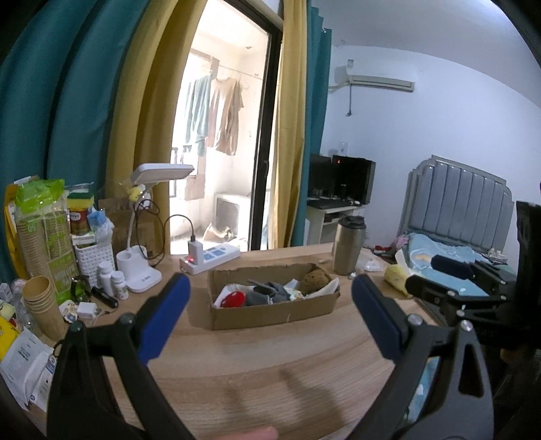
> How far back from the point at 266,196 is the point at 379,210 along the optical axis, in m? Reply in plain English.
That's about 0.55 meters.
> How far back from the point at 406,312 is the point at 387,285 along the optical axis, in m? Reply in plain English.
That's about 0.12 meters.
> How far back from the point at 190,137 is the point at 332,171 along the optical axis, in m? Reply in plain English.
That's about 0.41 meters.
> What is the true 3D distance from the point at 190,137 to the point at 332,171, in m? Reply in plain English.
Straight line: 1.39 meters.
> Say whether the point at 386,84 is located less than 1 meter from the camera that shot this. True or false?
False.
